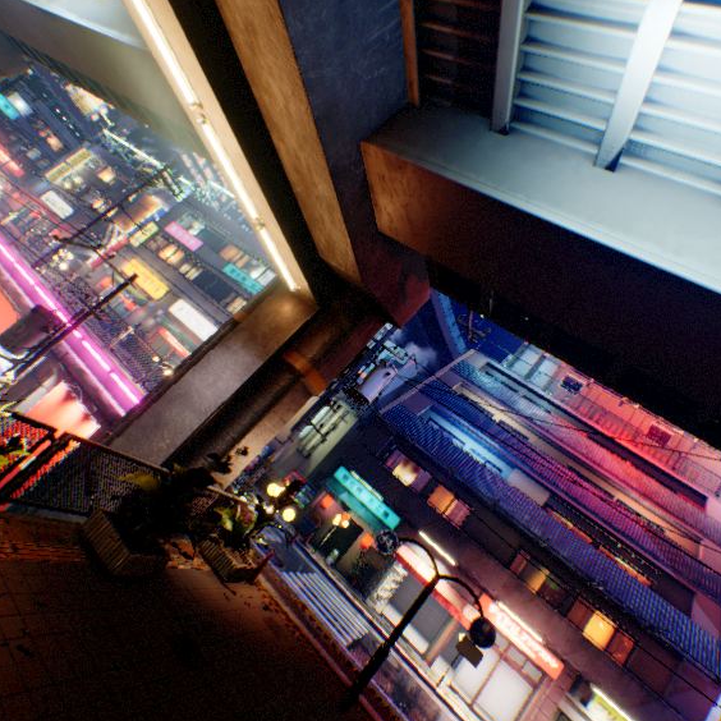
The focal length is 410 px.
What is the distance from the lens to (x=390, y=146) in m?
6.92

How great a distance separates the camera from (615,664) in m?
15.8

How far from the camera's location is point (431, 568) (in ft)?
64.4

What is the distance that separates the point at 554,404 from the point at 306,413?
16709mm

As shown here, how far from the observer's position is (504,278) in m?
7.09

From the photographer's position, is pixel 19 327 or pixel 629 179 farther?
pixel 19 327

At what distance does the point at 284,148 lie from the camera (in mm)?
7401

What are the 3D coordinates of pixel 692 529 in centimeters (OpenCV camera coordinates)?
(1743, 890, 2069)

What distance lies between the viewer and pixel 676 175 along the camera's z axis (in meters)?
5.41

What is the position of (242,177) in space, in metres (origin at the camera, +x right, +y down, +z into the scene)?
(-2.28, -3.55, 8.06)

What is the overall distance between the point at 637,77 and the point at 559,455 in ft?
78.6

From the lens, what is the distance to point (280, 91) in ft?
20.4

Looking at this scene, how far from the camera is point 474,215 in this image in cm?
646

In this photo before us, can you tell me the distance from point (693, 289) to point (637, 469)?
23698 millimetres

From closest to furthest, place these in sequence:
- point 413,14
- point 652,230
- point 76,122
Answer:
point 652,230 < point 413,14 < point 76,122

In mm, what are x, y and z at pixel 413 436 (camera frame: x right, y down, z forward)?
(2763, 3940, 21006)

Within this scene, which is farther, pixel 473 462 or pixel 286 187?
pixel 473 462

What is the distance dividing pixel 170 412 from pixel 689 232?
10920 mm

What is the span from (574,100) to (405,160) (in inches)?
99.4

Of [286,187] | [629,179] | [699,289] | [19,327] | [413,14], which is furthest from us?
[19,327]

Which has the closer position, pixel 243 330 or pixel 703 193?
pixel 703 193

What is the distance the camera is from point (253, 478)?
13.7 meters

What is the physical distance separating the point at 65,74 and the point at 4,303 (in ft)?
48.9
